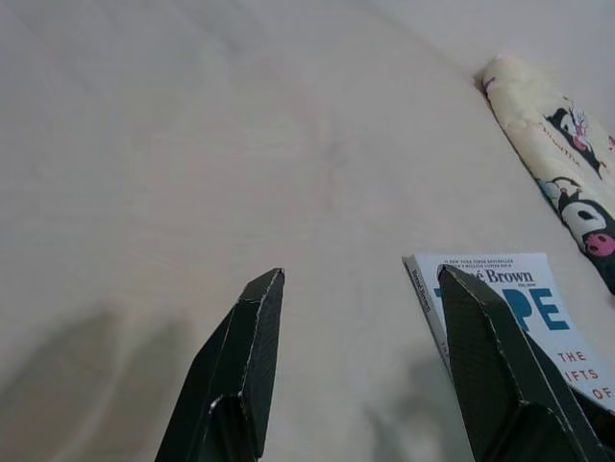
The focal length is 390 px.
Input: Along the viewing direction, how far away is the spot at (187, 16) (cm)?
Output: The spot at (187, 16) sits about 37.2 cm away.
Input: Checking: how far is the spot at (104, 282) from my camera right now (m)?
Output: About 0.180 m from the camera.
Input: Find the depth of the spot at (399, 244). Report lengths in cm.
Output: Estimated at 33.8 cm.
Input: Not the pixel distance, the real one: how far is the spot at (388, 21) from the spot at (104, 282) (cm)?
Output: Estimated: 82.6 cm.
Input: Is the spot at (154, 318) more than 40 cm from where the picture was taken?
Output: no
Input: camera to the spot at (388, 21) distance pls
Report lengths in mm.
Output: It's 815 mm away.
